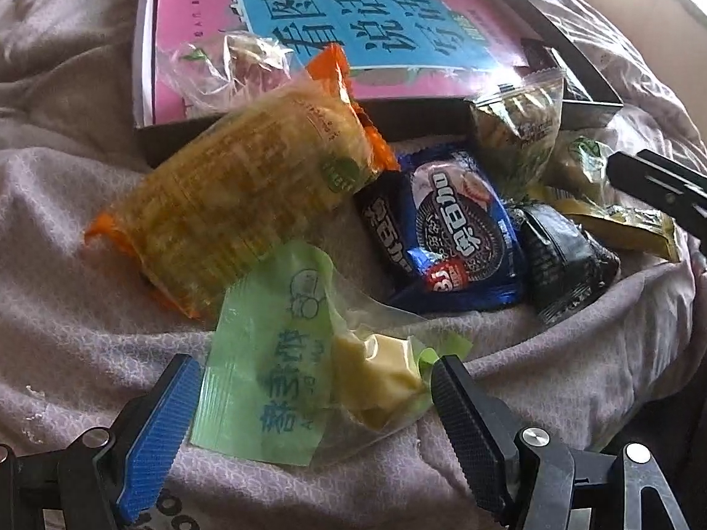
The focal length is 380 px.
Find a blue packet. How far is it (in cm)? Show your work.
Pixel: (442, 229)
Edge pixels: (416, 152), (466, 310)
Size in the image = sqrt((466 - 416)**2 + (310 - 152)**2) = 166 px
Real size ~ 6.6 cm
Distance = focal length * real size / size in the image = 380 * 6.6 / 166 = 15.1 cm
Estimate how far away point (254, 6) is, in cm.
21.4
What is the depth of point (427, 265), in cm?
13.4
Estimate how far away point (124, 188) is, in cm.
12.4
